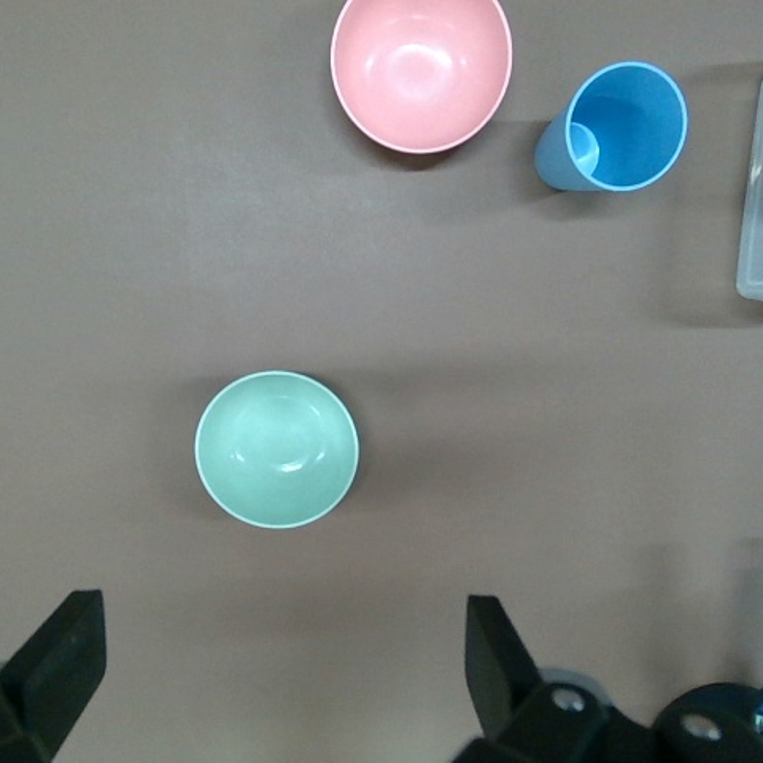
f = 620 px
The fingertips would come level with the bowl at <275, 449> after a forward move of 0.387 meters.
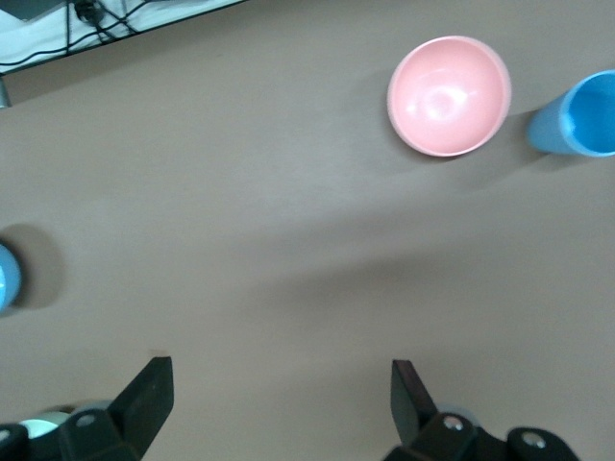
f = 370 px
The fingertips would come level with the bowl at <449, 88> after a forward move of 0.321 meters.
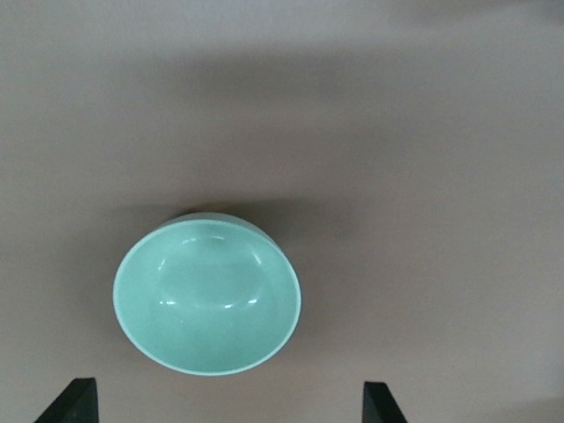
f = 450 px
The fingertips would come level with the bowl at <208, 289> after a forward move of 0.210 meters.
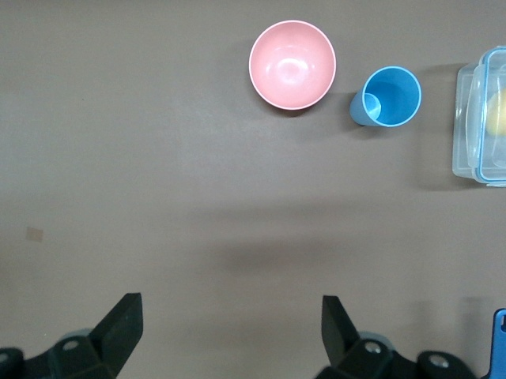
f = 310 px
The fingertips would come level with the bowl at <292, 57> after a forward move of 0.368 meters.
